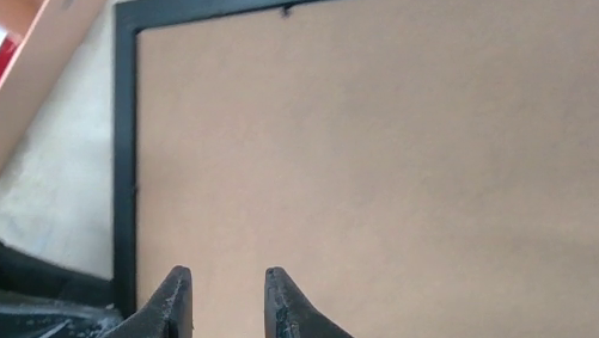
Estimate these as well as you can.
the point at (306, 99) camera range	278 millimetres.
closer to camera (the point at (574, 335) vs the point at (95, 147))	The point at (574, 335).
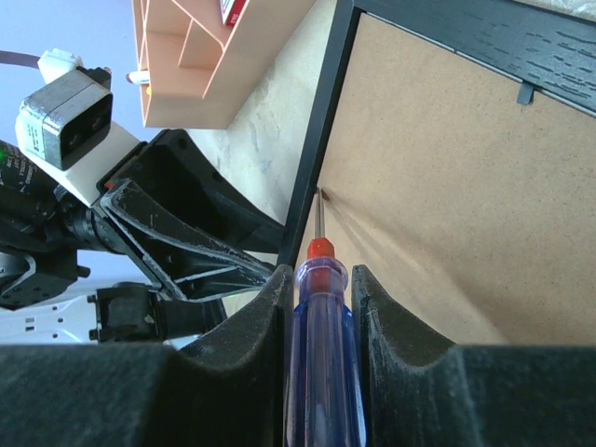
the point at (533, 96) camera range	117 millimetres.
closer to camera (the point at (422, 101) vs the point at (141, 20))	The point at (422, 101).
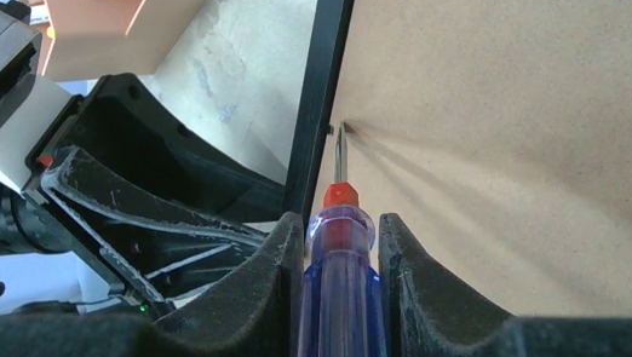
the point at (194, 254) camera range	273 millimetres.
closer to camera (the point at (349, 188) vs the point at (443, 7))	The point at (349, 188).
